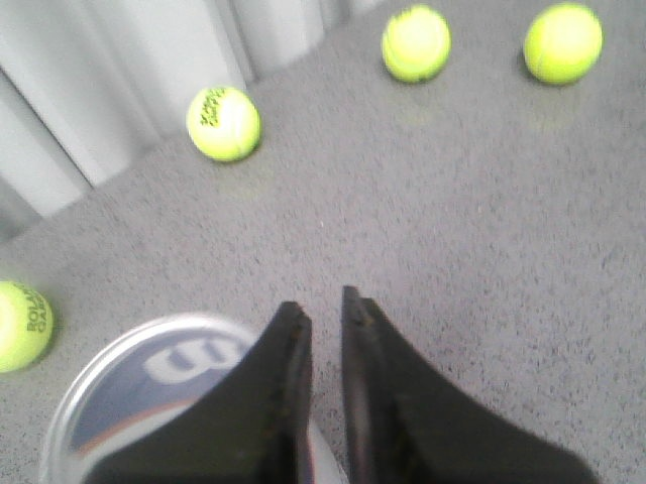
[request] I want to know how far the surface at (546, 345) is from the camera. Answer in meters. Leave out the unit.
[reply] 0.346
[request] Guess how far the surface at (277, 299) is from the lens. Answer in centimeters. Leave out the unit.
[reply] 40.0
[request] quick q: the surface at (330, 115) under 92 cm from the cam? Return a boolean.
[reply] True
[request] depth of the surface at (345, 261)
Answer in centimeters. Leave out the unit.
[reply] 41.2
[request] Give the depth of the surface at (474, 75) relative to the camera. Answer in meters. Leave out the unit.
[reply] 0.520
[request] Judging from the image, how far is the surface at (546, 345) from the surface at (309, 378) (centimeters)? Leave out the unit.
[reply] 28.8
